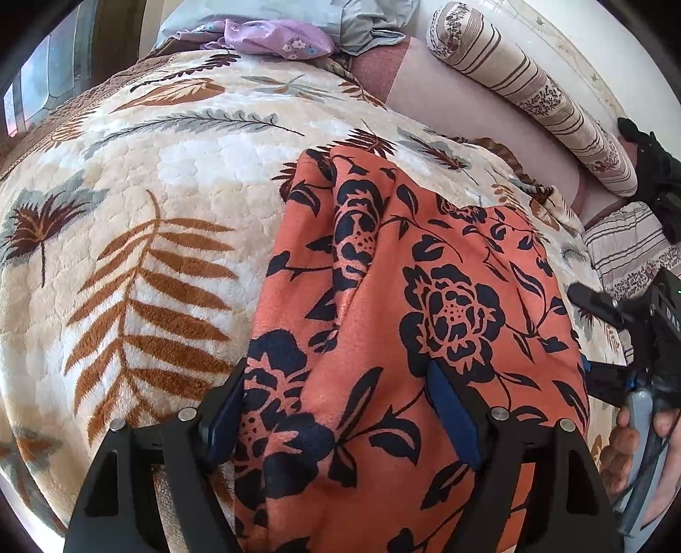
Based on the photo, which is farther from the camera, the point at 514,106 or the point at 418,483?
the point at 514,106

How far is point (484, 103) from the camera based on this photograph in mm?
401

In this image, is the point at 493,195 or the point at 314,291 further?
the point at 493,195

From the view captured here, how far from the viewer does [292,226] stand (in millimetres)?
120

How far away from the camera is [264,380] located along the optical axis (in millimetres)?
89

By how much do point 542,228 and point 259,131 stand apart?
0.516 metres

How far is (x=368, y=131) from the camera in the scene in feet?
0.993

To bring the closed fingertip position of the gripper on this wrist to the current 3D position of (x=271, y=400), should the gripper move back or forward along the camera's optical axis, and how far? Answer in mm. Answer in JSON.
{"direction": "back", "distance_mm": 45}

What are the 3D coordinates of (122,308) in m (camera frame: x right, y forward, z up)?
(-0.105, 0.094, -0.008)

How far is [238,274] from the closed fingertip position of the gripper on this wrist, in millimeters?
71

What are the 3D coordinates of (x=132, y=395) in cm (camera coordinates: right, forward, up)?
(-8.7, 7.8, -4.3)

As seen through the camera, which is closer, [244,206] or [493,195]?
[244,206]

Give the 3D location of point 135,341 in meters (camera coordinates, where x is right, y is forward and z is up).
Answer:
(-0.092, 0.090, -0.022)

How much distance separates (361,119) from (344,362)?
0.356m

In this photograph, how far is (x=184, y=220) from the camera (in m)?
0.138

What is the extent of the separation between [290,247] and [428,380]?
8.4 cm

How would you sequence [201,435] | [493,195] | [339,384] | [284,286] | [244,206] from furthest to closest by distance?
[493,195]
[244,206]
[284,286]
[339,384]
[201,435]

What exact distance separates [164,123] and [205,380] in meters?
0.265

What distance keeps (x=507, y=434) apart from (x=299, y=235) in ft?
0.379

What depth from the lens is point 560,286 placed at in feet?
0.992

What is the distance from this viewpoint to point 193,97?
230mm

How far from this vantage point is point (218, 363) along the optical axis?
10.6cm

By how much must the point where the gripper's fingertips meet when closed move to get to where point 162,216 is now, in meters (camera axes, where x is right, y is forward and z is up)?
(-0.111, 0.001, 0.082)

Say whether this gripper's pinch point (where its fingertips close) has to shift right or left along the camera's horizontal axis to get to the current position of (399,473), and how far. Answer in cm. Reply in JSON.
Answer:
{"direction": "right", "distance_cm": 2.2}

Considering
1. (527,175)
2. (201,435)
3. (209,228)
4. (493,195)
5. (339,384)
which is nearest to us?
(201,435)

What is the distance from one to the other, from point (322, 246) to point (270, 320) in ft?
0.150

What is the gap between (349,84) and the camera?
0.386m
